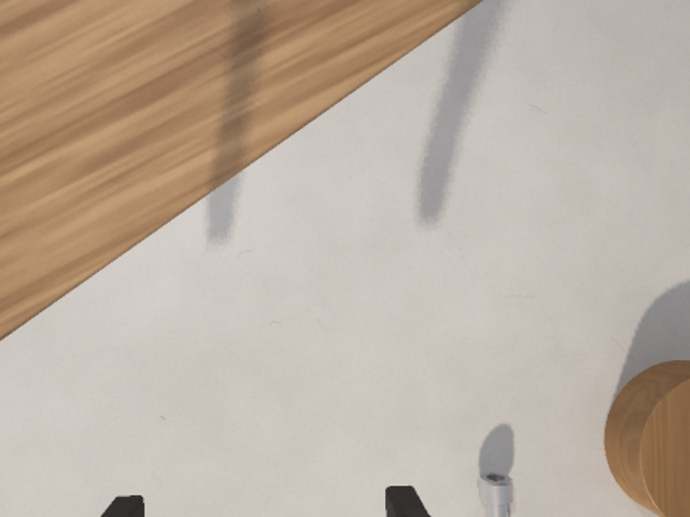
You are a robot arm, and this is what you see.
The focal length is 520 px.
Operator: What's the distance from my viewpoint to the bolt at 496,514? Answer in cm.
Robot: Approx. 18.8 centimeters
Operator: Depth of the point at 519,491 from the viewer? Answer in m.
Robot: Approx. 0.200 meters
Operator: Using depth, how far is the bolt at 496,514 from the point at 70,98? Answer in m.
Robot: Approx. 0.218 meters
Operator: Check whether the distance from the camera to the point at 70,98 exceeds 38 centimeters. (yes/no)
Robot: No
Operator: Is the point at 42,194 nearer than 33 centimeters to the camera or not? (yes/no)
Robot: Yes
